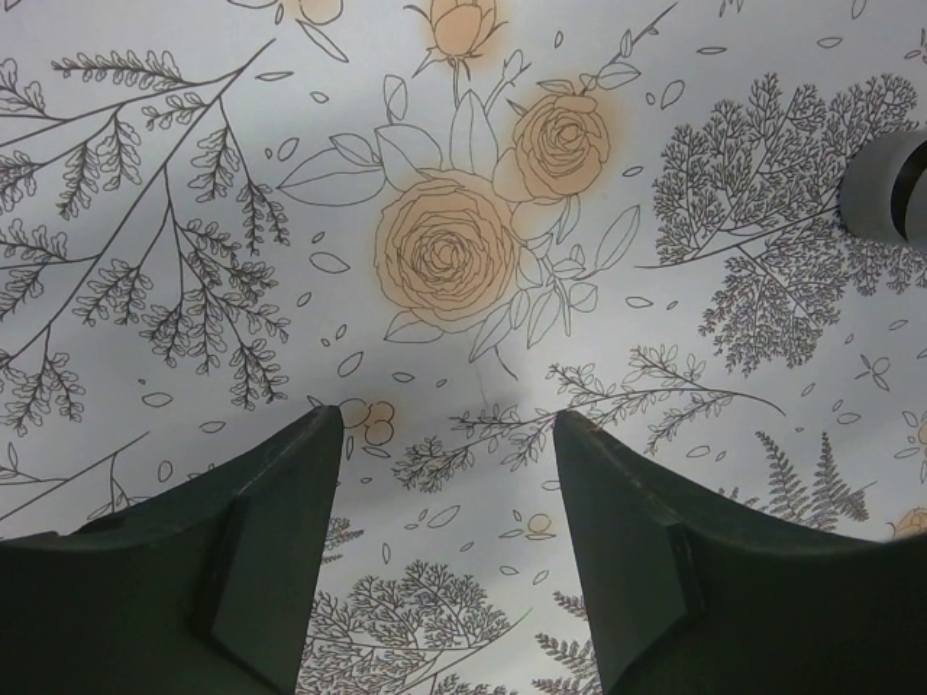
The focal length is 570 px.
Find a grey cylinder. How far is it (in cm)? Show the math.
Pixel: (884, 188)
Endpoints: (883, 136), (883, 241)
Size in pixels = 241 - 136 = 105 px
True size: about 3.0 cm
Distance from the camera = focal length * true size / size in pixels = 570 * 3.0 / 105 = 16.3 cm
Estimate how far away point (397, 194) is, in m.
0.144
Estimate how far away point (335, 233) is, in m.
0.143
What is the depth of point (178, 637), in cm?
6.4
